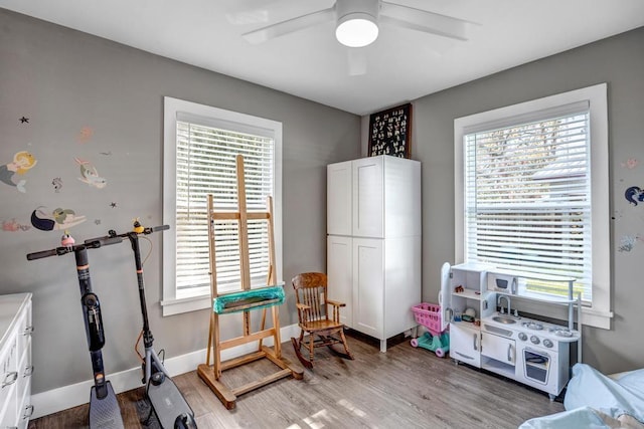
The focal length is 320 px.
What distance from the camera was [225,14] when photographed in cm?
219

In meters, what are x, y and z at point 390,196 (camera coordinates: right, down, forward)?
(0.72, -0.19, 3.35)

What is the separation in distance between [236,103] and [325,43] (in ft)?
3.74

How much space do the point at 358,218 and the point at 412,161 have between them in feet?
2.94

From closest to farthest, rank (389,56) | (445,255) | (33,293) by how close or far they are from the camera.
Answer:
(33,293) < (389,56) < (445,255)

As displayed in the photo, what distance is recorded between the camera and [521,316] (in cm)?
290

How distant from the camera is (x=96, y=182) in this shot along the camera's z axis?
8.11 ft

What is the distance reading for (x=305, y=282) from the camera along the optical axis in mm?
3387

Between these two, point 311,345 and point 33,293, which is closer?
point 33,293

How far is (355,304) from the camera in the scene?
3551 millimetres

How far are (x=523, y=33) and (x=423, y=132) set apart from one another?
141cm

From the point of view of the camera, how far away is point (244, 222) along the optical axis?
9.62 ft

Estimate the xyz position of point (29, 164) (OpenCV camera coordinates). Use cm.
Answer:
(-205, -35, 224)

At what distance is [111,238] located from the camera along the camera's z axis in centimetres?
216

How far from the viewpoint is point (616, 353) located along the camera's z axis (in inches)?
95.4

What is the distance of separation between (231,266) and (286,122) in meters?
1.70

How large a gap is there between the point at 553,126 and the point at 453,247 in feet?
4.71

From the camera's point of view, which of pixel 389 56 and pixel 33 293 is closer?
pixel 33 293

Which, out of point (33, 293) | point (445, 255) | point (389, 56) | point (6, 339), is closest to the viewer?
point (6, 339)

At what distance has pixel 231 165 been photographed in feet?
10.4

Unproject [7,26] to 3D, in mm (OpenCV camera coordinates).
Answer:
(-2141, -1281, 2168)

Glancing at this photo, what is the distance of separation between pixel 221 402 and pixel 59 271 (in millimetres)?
1542
